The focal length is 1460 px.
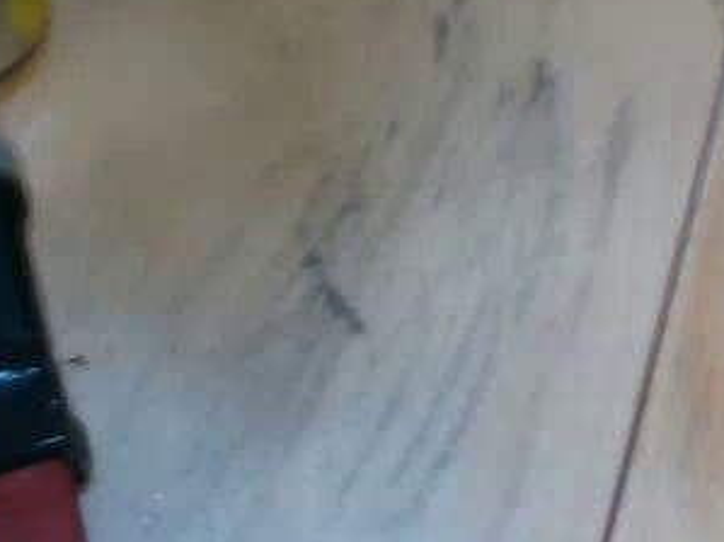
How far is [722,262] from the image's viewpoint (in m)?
0.349

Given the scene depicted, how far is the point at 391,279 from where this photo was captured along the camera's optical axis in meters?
0.344

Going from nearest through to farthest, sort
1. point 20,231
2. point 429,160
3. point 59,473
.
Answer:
point 59,473 → point 20,231 → point 429,160

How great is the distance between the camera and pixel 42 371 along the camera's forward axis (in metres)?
0.302

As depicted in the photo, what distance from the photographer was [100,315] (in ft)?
1.103

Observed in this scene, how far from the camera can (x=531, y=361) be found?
33.6 centimetres

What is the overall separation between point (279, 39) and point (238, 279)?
0.222ft

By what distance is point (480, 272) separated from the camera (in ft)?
1.133

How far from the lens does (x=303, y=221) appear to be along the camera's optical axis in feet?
1.145

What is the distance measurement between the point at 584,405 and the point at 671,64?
0.313 ft

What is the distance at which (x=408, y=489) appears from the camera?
1.055 feet

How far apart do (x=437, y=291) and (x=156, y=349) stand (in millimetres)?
67

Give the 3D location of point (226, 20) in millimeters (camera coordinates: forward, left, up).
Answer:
(373, 35, 64)

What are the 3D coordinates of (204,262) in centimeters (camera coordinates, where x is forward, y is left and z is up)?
(34.3, 3.7, 0.2)

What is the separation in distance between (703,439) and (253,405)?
0.100m

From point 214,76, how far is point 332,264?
0.060 metres

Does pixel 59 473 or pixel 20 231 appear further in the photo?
pixel 20 231

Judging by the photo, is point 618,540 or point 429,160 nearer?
point 618,540

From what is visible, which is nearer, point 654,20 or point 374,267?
point 374,267

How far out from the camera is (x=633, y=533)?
320mm

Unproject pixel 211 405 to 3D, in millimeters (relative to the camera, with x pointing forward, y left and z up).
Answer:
(328, 34, -30)

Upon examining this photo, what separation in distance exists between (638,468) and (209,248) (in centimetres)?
11.0

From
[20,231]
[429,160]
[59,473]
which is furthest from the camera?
[429,160]
